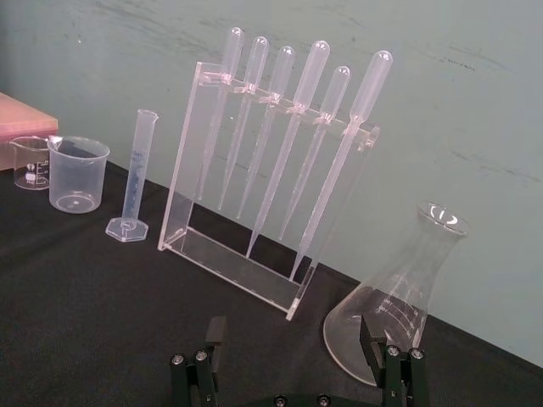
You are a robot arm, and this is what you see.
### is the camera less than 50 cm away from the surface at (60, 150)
yes

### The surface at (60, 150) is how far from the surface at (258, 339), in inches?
about 11.2 in

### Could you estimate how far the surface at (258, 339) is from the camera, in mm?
about 289 mm

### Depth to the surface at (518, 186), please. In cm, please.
about 54.3 cm

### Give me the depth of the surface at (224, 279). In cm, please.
about 34.0 cm

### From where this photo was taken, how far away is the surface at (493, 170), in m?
about 0.549 m

